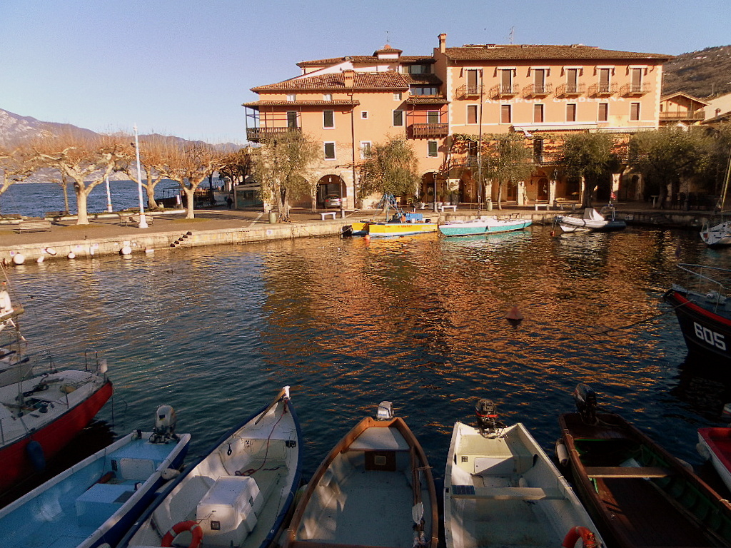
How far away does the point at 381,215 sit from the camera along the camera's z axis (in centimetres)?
5081

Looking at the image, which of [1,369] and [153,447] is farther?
[1,369]

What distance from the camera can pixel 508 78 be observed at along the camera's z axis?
55.9 metres

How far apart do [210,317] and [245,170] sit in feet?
170

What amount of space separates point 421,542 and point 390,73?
187ft

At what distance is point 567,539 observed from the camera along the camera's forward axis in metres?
7.11

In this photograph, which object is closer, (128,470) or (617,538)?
(617,538)

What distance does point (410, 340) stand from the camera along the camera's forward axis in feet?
61.4

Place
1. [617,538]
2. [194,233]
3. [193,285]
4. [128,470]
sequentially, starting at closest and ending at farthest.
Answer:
[617,538]
[128,470]
[193,285]
[194,233]

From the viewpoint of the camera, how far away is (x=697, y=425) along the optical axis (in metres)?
12.6

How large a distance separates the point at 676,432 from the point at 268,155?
39239mm

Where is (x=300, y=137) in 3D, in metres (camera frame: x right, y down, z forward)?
(-5.91, -12.38, 46.88)

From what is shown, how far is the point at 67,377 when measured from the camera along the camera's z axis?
1352cm

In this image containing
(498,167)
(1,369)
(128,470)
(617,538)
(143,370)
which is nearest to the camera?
(617,538)

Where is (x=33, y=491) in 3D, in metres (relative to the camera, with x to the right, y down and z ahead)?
(-5.61, 3.68, 8.76)

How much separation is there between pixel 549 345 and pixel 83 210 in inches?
1626

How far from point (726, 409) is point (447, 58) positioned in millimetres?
50461

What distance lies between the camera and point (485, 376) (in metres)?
15.4

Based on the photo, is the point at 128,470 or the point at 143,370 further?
the point at 143,370

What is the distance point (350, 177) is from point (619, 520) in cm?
4911

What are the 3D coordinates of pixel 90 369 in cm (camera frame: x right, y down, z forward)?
(-841, 294, 1583)

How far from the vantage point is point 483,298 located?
23969 millimetres

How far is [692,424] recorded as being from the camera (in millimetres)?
12664
